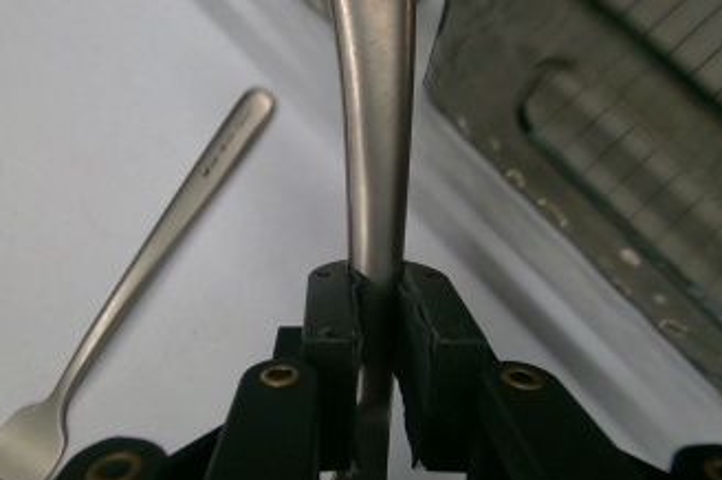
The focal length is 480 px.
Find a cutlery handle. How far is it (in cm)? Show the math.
Location: (249, 115)
Edge pixels: (51, 399), (265, 93)
Span in the image = √((265 − 51)² + (399 − 93)²) = 373 px
True span ≈ 12.8 cm
Distance from the camera = focal length × true span / span in the image = 480 × 12.8 / 373 = 16.5 cm
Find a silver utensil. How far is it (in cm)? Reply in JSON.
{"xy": [375, 31], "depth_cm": 7.8}
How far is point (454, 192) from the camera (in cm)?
15.9
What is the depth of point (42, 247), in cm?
16.8
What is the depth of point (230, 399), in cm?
15.5
